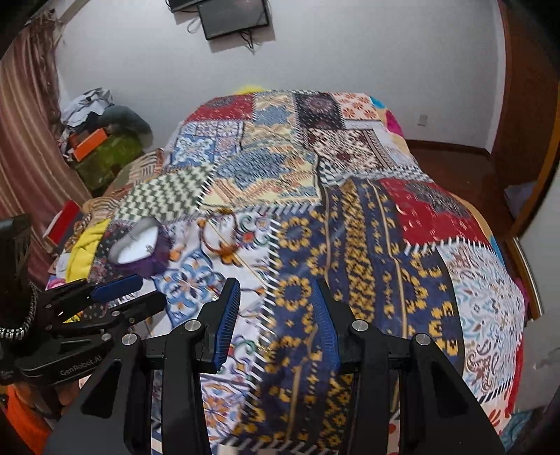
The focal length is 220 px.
Q: Estimate the camera's range to pixel x=265, y=80. Report lengths in cm. Number only.
A: 116.5
Q: Estimate the camera's range to pixel x=359, y=238. Report lengths in cm. Number only.
A: 21.0
Q: Estimate the camera's range to pixel x=380, y=200. Report lengths in cm. Number only.
A: 22.9
Q: Estimate the camera's range to pixel x=228, y=62. Report lengths in cm. Number only.
A: 106.0
Q: Estimate the camera's range to pixel x=244, y=372. Report lengths in cm. Number only.
A: 16.8
Q: Estimate the camera's range to pixel x=383, y=321. Report lengths in cm. Number only.
A: 13.0
